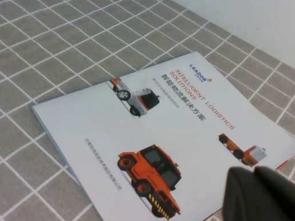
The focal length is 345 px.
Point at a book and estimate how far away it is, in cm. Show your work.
Position in the image: (161, 138)
Edge pixels: (129, 74), (219, 209)
Size in the image = √((219 - 129)² + (209 - 74)²) = 162 px
Physical size ≈ 21.3 cm
Depth = focal length × physical size / size in the image = 345 × 21.3 / 162 = 45.4 cm
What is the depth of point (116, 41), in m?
0.548
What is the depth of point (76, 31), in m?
0.539
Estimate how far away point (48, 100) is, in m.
0.425
